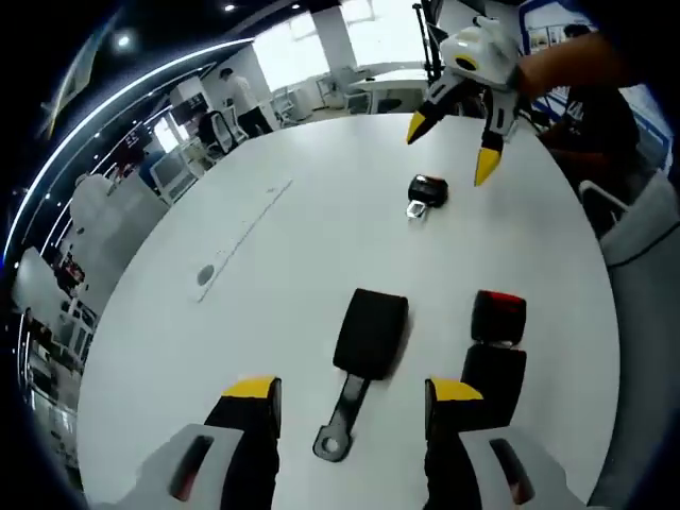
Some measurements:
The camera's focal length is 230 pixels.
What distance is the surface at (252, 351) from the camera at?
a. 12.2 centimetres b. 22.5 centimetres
b.

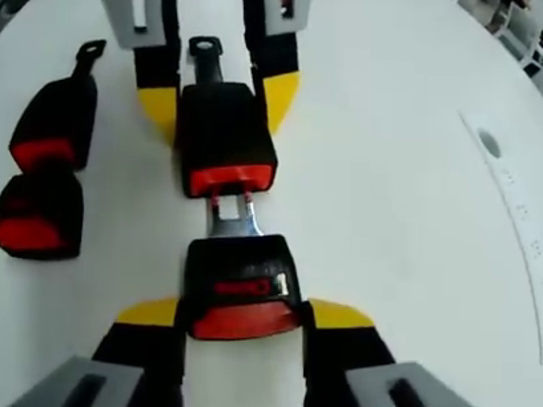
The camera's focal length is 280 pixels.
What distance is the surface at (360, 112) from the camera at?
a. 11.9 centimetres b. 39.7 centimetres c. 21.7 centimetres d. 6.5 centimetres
c.

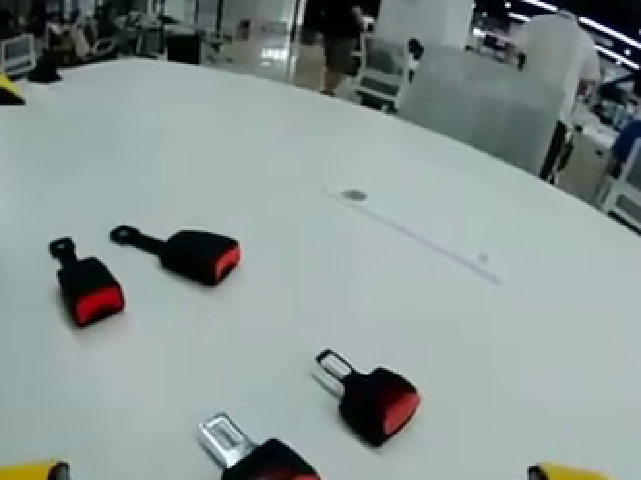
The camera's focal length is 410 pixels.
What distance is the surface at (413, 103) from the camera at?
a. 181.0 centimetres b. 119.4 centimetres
b.

